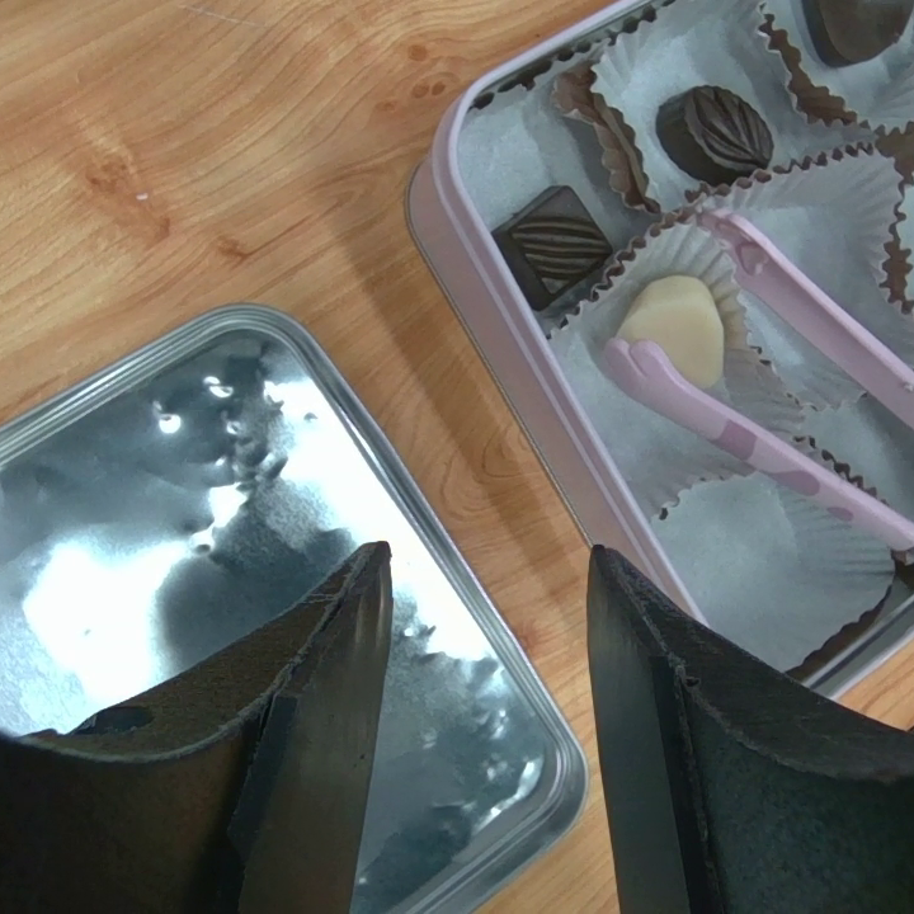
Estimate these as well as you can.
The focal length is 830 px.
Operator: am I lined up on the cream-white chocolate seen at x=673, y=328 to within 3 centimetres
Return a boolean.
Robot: False
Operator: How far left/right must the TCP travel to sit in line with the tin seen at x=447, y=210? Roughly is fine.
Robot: 1 centimetre left
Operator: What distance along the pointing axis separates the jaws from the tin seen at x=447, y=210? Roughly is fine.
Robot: About 10 centimetres
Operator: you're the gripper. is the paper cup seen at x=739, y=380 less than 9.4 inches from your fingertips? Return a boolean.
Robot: True
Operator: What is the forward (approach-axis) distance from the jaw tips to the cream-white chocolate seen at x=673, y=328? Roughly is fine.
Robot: About 10 centimetres
